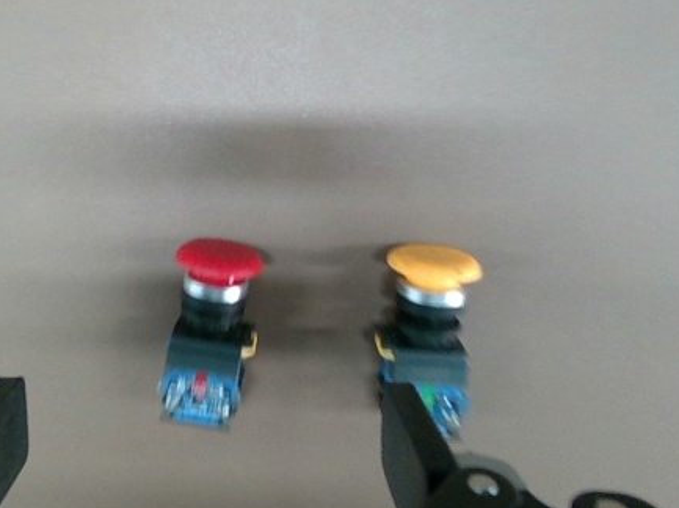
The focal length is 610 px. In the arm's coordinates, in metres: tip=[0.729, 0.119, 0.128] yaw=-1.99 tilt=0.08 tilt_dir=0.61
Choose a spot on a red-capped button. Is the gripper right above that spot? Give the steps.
Red-capped button: pixel (217, 323)
Where the gripper would land: (238, 298)
Error right in the picture: about -0.010 m
Error up in the picture: about -0.012 m
Picture right, in the arm's axes = (cos(yaw), sin(yaw)) = (cos(-1.99), sin(-1.99)) = (-0.407, -0.913)
Picture up, in the arm's axes = (-sin(yaw), cos(yaw)) = (0.913, -0.407)
Move = error right * picture right + error up * picture up = -0.010 * (-0.407, -0.913) + (-0.012) * (0.913, -0.407) = (-0.007, 0.014) m
New position = tip + move = (0.729, 0.119) + (-0.007, 0.014) = (0.722, 0.133) m
Length of the move = sqrt((-0.007)^2 + 0.014^2) = 0.016 m
Lined up (within 0.02 m)? 0.016 < 0.02, so yes
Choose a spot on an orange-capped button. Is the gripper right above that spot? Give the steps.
Orange-capped button: pixel (430, 314)
Where the gripper would land: (238, 298)
Error right in the picture: about 0.082 m
Error up in the picture: about -0.008 m
Picture right, in the arm's axes = (cos(yaw), sin(yaw)) = (cos(-1.99), sin(-1.99)) = (-0.407, -0.913)
Picture up, in the arm's axes = (-sin(yaw), cos(yaw)) = (0.913, -0.407)
Move = error right * picture right + error up * picture up = 0.082 * (-0.407, -0.913) + (-0.008) * (0.913, -0.407) = (-0.041, -0.072) m
New position = tip + move = (0.729, 0.119) + (-0.041, -0.072) = (0.688, 0.047) m
Length of the move = sqrt((-0.041)^2 + (-0.072)^2) = 0.083 m
Lined up (within 0.02 m)? 0.083 >= 0.02, so no
